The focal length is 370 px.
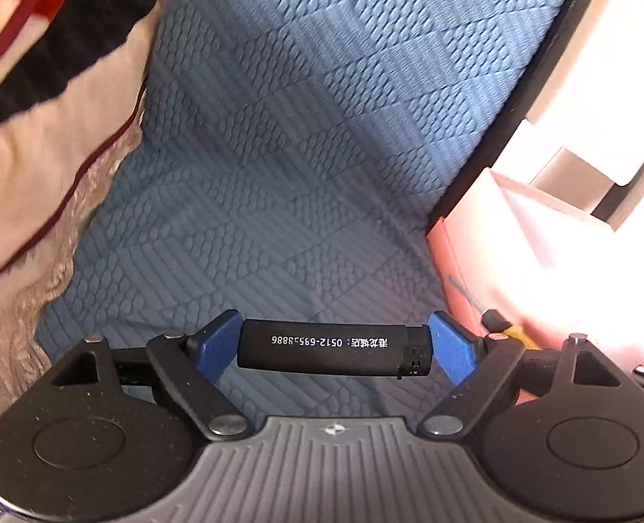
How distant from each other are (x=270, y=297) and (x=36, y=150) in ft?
0.697

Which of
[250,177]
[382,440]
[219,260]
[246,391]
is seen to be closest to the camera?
[382,440]

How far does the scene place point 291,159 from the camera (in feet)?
1.253

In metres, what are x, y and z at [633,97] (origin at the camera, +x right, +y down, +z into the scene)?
(0.412, -0.206, 0.311)

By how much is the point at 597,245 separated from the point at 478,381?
0.564 m

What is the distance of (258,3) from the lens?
0.259 metres

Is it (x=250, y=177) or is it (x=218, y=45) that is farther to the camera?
(x=250, y=177)

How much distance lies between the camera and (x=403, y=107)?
1.115 feet

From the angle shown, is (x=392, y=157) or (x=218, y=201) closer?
(x=218, y=201)

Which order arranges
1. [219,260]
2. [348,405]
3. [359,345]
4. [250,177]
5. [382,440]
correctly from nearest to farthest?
[382,440] < [359,345] < [348,405] < [219,260] < [250,177]

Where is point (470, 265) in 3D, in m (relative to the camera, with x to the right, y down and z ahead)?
(0.155, 0.006, 0.359)

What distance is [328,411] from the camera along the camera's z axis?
0.259m

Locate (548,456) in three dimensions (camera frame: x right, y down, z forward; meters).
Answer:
(0.038, 0.035, 0.048)

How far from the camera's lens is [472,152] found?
0.368 m

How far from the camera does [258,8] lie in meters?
0.262

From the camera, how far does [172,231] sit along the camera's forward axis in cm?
30.3

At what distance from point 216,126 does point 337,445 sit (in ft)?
1.155

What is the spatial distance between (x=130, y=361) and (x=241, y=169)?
0.323 meters

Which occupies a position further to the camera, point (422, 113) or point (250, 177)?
point (250, 177)

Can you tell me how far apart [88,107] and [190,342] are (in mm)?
210

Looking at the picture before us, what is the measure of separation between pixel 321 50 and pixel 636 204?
645 millimetres

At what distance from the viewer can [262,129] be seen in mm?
357

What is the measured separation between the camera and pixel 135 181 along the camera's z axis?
0.313 meters
